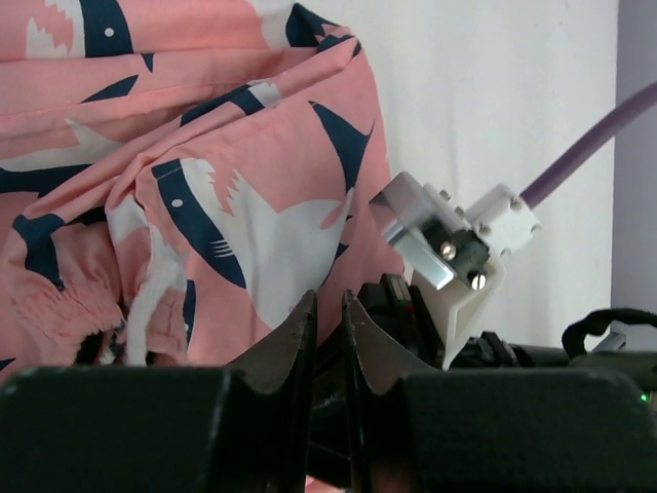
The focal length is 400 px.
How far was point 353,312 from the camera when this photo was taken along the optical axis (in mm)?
117

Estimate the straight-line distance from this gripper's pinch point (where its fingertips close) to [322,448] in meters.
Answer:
0.083

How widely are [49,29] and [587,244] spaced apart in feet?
2.070

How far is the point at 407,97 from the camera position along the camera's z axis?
0.300 metres

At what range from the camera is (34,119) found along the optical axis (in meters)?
0.159

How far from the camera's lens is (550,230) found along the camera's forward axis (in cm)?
48.4

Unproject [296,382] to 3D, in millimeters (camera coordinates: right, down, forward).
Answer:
(-6, 23, 71)

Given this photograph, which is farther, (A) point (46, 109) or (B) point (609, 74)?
(B) point (609, 74)

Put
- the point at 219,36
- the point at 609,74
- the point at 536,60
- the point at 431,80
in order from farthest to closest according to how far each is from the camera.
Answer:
the point at 609,74 > the point at 536,60 > the point at 431,80 > the point at 219,36

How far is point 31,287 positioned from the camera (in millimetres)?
173

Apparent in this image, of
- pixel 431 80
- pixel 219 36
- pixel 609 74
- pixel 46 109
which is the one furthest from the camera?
pixel 609 74

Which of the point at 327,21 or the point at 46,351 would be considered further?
the point at 327,21

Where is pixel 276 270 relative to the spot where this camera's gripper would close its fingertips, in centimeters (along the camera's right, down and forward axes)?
(-3.0, -0.6, 8.3)

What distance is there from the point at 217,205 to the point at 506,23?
34.6 cm

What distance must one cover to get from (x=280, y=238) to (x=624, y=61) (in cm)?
69.0

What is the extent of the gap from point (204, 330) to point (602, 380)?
20.5cm

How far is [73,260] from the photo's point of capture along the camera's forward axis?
0.185 meters

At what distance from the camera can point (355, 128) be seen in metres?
0.239

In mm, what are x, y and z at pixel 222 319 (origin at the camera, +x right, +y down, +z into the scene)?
(-60, 39, 220)

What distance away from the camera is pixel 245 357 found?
0.280ft

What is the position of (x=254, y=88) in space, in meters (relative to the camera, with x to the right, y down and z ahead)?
(-0.040, -0.084, 0.207)

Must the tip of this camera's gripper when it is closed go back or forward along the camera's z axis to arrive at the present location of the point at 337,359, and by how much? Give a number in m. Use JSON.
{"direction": "forward", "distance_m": 0.044}

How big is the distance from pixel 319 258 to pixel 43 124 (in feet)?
0.483

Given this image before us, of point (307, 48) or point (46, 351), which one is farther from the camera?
point (307, 48)

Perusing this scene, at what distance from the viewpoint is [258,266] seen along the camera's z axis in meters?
0.227

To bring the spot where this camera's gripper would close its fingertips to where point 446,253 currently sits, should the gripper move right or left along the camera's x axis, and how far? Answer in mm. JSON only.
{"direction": "right", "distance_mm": 46}

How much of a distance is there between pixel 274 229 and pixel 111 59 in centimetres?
11.1
